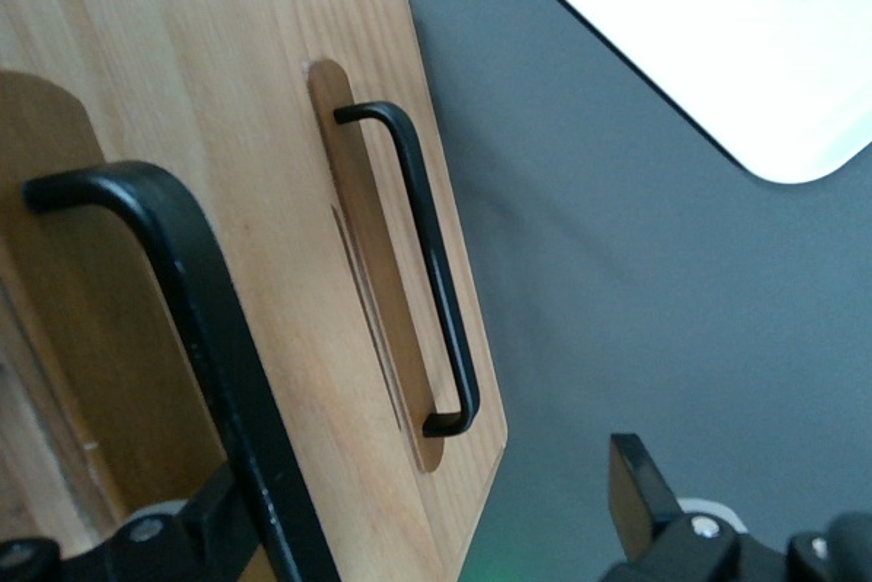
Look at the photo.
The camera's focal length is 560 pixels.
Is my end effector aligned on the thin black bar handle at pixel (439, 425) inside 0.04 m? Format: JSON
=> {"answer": false}
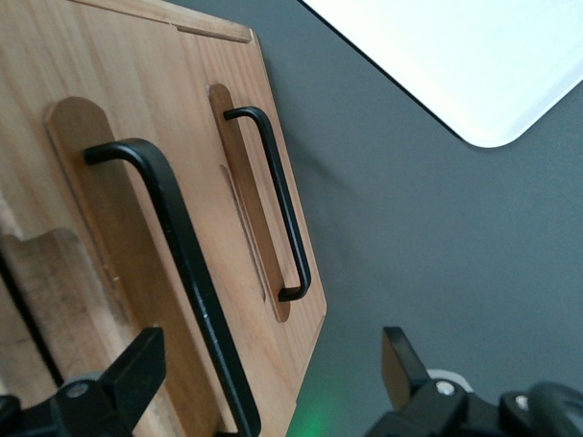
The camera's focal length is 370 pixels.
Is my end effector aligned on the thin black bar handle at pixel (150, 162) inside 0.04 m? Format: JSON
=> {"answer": false}
